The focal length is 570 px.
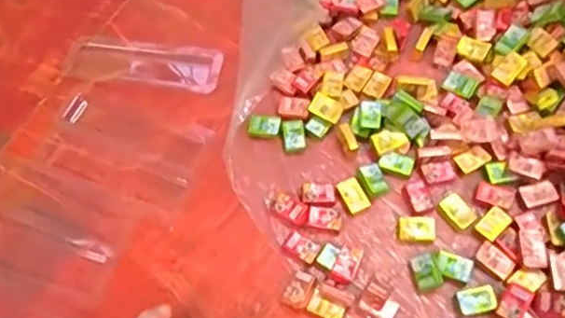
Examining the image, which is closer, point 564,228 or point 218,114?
point 564,228

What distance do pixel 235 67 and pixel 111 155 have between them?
12.8cm

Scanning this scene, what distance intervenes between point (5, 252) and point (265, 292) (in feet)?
0.660

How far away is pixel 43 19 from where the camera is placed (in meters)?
0.542

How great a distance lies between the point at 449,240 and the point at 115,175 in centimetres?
26.7

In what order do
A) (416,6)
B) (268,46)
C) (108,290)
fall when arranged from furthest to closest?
(416,6) > (268,46) > (108,290)

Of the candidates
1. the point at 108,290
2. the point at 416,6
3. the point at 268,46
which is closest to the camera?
the point at 108,290

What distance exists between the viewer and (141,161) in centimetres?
46.6

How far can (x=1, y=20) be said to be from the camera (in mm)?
537

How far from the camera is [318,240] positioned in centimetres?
42.7

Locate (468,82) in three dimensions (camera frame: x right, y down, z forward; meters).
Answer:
(0.153, -0.063, 0.472)

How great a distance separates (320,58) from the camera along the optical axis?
0.490 metres

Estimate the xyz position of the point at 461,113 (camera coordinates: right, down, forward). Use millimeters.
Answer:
(143, -37, 461)

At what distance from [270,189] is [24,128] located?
0.721ft

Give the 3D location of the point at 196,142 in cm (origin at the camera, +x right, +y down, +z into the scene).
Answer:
(-7.2, -1.4, 47.0)

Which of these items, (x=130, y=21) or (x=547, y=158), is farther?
(x=130, y=21)

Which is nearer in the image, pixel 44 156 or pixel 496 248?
pixel 496 248

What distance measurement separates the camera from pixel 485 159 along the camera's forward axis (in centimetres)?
44.7

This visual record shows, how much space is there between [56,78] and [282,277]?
0.271 m

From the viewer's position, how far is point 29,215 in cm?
44.4

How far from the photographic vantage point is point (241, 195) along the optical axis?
429mm

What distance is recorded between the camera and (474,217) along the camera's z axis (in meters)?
0.425

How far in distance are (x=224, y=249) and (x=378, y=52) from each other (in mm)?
216
